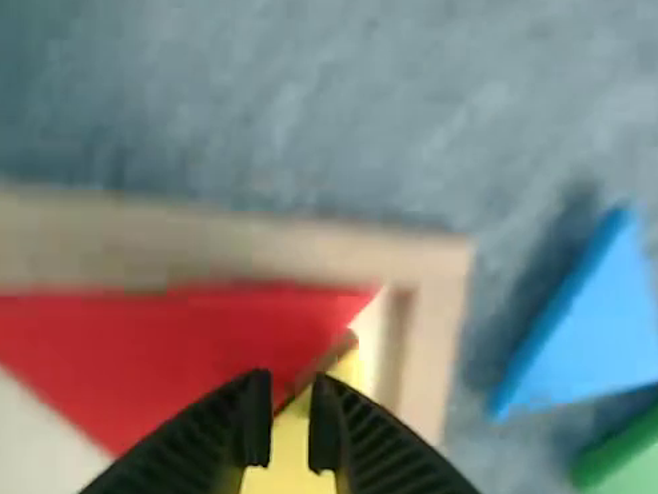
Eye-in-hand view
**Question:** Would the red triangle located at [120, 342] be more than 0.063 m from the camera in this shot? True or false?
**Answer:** True.

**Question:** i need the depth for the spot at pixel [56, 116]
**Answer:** Roughly 0.112 m.

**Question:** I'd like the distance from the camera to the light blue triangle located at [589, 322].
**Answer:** Roughly 0.110 m.

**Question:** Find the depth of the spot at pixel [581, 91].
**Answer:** Roughly 0.106 m.

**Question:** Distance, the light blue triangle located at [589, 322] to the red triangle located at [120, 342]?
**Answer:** Roughly 0.088 m.

